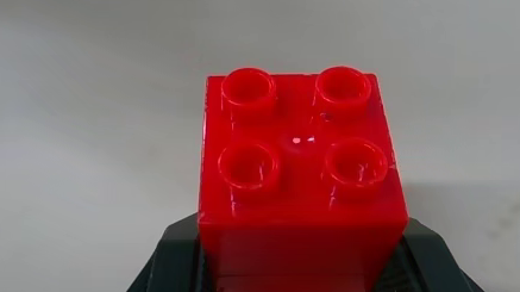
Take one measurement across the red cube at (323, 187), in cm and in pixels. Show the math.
True size ≈ 3.1 cm
Edges: (200, 189), (399, 187)
Size in the image = √((399 - 200)² + (189 - 187)²) = 199 px
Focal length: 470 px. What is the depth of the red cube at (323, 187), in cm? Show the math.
Depth = focal length · true size / size in the image = 470 · 3.1 / 199 = 7.3 cm
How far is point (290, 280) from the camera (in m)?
0.09
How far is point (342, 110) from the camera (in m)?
0.08
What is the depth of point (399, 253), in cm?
7.5
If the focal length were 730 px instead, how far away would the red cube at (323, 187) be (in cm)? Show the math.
Depth = focal length · true size / size in the image = 730 · 3.1 / 199 = 11.4 cm
